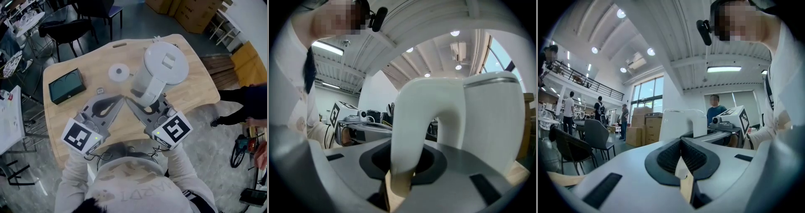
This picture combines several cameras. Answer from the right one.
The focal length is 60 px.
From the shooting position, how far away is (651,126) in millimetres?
2279

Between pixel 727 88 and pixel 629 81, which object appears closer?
pixel 727 88

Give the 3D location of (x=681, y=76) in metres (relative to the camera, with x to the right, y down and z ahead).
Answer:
(0.368, -1.277, 2.534)

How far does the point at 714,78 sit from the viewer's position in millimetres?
2487

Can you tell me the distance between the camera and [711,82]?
2.886 meters

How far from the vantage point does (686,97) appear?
3.607m

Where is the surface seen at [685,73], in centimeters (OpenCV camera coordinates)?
(51.2, -133.1, 233.0)

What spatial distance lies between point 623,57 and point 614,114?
491.1 centimetres

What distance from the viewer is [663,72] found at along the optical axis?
14.801ft

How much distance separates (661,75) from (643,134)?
4387 millimetres

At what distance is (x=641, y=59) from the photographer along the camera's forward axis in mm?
3693

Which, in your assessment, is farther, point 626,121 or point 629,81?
point 629,81

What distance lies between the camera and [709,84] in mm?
3010

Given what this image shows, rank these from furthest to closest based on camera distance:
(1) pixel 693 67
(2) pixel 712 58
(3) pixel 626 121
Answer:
(3) pixel 626 121 > (1) pixel 693 67 > (2) pixel 712 58

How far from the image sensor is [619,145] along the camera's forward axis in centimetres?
160.4

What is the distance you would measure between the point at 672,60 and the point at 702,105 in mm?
2627

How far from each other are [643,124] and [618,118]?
4422mm

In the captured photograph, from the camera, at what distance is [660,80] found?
15.405 feet

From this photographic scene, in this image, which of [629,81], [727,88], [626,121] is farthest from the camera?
[629,81]

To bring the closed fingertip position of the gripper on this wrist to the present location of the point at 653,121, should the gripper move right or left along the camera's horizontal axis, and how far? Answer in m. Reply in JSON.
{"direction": "left", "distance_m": 0.744}

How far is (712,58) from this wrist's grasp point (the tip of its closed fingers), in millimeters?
2289

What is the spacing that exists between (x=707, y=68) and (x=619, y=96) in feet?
22.996

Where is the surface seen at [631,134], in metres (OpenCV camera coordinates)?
(-1.546, 1.040, 1.990)

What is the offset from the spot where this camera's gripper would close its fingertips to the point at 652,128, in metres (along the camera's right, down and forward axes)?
(-0.754, 0.794, 2.135)

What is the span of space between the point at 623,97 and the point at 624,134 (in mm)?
4556

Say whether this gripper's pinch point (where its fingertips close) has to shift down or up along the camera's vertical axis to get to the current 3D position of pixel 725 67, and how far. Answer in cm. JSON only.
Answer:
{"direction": "up", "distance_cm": 125.9}

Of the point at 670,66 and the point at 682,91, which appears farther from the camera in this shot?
the point at 682,91
